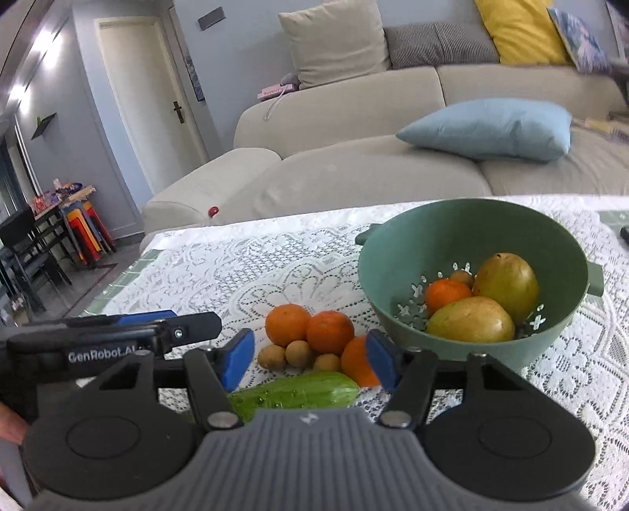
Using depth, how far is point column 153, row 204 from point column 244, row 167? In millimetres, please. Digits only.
380

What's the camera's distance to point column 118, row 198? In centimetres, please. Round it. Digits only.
211

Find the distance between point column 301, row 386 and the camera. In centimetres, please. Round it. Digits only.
21

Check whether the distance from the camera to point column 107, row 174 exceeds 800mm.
yes

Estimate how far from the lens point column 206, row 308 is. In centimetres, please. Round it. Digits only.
40

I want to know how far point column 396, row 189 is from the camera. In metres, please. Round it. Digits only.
0.57

